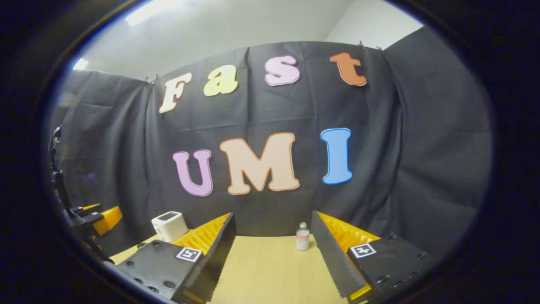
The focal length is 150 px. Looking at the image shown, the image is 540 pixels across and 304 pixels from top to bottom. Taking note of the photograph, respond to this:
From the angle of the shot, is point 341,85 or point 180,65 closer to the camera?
point 341,85

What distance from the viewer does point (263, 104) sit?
73.6 cm

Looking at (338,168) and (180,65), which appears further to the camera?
(180,65)

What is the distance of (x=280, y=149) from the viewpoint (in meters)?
0.715

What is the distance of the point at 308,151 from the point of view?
2.333ft

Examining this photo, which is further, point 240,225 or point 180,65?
point 180,65

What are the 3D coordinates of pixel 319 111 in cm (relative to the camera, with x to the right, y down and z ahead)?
(25.2, -23.2, 70.5)

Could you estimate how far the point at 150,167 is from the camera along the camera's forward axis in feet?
2.707

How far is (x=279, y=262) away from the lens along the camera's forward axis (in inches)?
19.74

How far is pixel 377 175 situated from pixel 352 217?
0.308 meters

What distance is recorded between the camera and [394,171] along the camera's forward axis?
0.614 meters

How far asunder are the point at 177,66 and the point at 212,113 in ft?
2.501

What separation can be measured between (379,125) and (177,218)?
1330 millimetres

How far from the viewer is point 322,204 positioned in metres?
0.715

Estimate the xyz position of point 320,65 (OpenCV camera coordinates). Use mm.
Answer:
(295, -579, 701)

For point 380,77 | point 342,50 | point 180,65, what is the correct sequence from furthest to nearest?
point 180,65
point 342,50
point 380,77

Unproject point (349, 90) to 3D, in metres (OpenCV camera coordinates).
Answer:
(0.439, -0.389, 0.677)

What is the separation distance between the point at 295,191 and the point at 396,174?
0.608 metres

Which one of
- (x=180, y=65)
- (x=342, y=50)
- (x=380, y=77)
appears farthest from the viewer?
(x=180, y=65)

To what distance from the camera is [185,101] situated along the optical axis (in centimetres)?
81.0

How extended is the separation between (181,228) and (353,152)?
1.143 m

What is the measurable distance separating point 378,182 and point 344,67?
0.796m

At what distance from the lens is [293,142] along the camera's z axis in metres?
0.717
